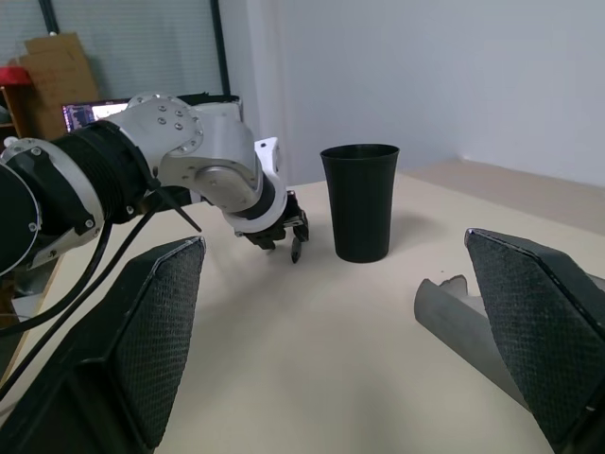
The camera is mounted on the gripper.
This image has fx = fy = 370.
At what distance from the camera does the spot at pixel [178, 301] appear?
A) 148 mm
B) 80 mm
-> B)
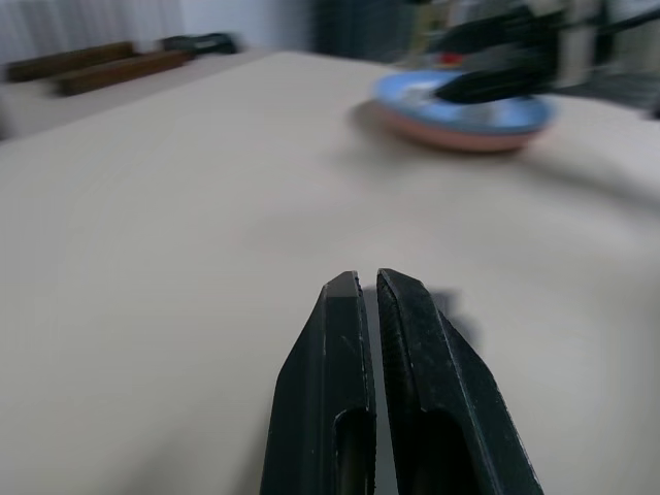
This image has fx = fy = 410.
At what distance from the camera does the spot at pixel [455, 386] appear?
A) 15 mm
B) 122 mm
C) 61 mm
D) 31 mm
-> C)
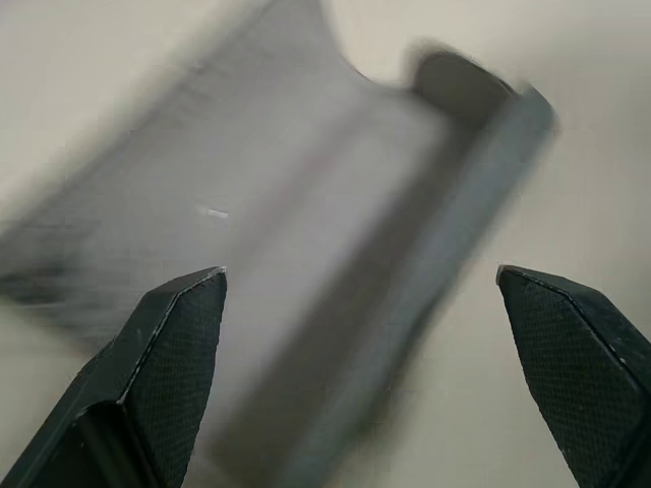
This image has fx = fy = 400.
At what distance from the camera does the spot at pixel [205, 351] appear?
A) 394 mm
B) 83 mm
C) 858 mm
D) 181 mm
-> B)
